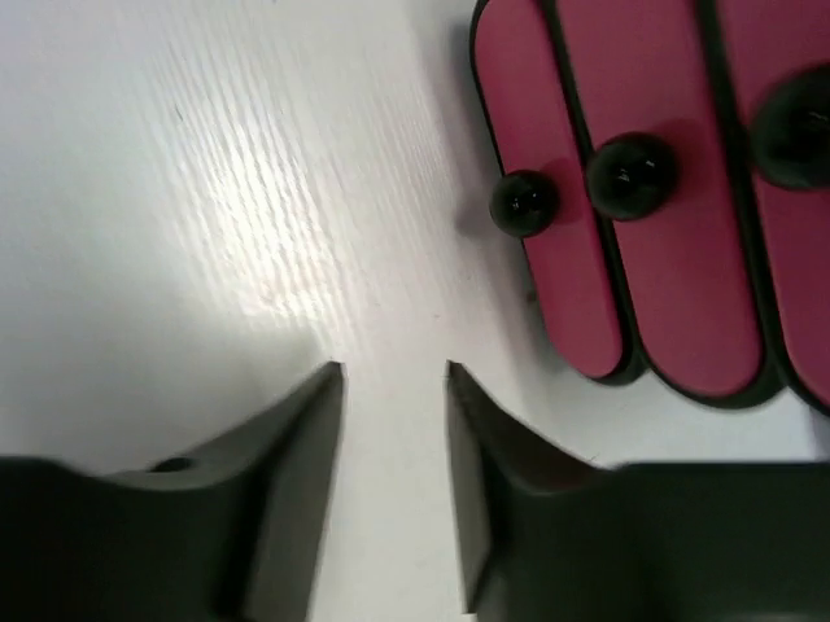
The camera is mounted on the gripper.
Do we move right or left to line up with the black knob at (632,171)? right
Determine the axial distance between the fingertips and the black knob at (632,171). 6 centimetres
